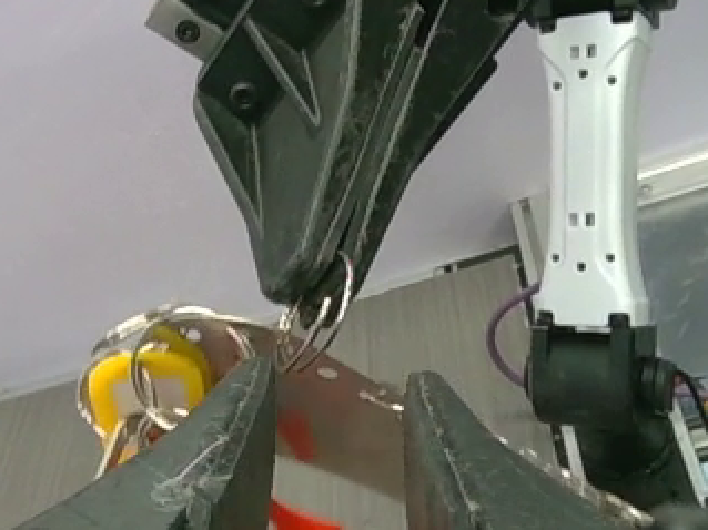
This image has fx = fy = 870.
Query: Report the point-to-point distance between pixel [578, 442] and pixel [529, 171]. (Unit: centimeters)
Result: around 31.4 cm
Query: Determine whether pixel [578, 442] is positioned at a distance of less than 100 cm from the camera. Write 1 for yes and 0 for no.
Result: 1
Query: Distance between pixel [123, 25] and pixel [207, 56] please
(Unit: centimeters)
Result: around 56.4 cm
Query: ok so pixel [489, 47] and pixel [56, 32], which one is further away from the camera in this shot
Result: pixel [56, 32]
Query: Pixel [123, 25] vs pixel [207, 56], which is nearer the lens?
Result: pixel [207, 56]
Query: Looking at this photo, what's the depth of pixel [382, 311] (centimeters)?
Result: around 84.3 cm
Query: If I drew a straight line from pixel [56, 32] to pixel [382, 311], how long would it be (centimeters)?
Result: around 38.6 cm
